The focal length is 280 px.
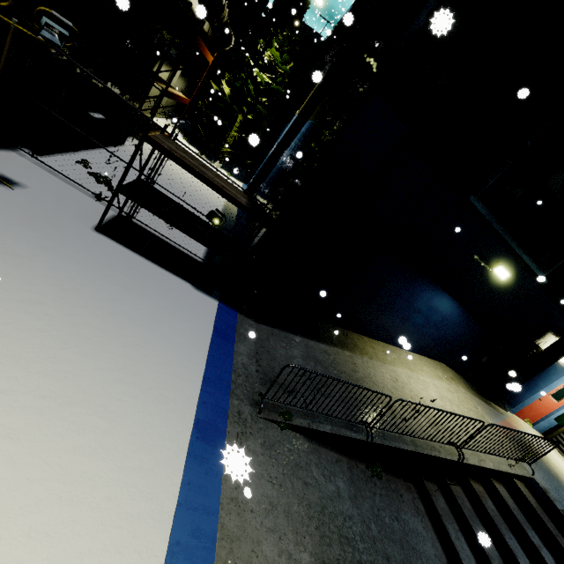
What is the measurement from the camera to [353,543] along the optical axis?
12.8 feet

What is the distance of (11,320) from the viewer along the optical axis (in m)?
3.22

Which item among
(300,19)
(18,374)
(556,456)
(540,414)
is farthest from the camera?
(300,19)

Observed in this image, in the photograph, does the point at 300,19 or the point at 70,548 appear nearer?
the point at 70,548

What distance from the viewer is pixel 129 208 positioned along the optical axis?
6.90m

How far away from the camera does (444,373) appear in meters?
8.76

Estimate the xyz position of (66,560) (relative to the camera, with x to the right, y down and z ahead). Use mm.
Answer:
(-1662, 2145, 2176)

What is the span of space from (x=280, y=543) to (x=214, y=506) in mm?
930

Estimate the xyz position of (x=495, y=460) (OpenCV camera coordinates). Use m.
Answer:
(4.71, 3.93, 6.21)

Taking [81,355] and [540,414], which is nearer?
[81,355]

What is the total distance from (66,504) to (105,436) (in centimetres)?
62

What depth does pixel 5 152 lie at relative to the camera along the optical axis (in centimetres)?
545

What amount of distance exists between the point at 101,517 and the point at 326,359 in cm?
492

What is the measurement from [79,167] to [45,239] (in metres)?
3.37

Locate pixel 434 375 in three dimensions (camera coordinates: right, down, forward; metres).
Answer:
(4.47, 2.76, 8.30)

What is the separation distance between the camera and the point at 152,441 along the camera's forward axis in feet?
10.5

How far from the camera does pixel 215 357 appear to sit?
16.0 ft

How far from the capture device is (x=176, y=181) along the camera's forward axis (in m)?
10.8

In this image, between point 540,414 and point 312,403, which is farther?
point 540,414

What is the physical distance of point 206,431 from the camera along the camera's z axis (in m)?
3.73

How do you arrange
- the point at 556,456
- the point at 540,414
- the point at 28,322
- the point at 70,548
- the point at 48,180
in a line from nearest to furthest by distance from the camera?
the point at 70,548, the point at 28,322, the point at 48,180, the point at 556,456, the point at 540,414

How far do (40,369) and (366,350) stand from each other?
6.93 meters

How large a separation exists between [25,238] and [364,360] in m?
7.24
